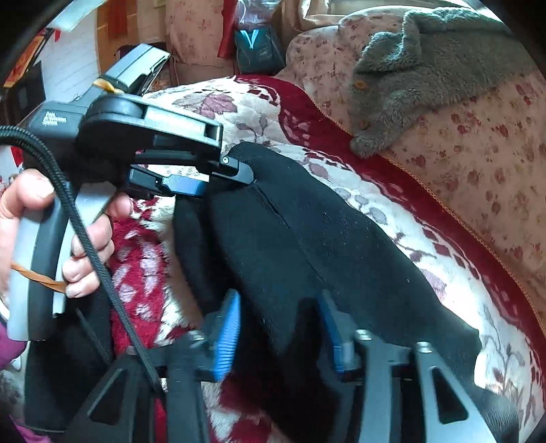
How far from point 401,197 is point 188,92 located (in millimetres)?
517

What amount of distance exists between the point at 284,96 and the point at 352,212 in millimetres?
428

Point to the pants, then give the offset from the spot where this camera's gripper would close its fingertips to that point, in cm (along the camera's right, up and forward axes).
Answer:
[307,238], offset (2.1, 3.8, 1.0)

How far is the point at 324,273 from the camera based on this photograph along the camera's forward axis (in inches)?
4.94

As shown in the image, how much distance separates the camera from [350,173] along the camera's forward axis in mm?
313

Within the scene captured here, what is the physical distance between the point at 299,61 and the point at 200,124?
0.708 meters

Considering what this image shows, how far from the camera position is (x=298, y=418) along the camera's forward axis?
0.298 ft

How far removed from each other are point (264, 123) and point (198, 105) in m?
0.149

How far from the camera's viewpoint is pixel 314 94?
46.6 cm

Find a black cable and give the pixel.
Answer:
[85, 238]

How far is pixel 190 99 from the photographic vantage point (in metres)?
0.360

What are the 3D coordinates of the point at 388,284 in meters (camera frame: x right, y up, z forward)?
(0.071, -0.026, 0.115)

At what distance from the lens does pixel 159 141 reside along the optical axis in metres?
0.086

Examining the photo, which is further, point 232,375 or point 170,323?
point 170,323

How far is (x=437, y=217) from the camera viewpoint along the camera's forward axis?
0.261 m

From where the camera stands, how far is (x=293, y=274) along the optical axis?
0.407 ft

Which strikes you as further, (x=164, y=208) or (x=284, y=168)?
(x=164, y=208)

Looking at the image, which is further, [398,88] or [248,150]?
[398,88]

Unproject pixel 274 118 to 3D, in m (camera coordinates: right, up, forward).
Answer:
(0.001, 0.270, 0.404)
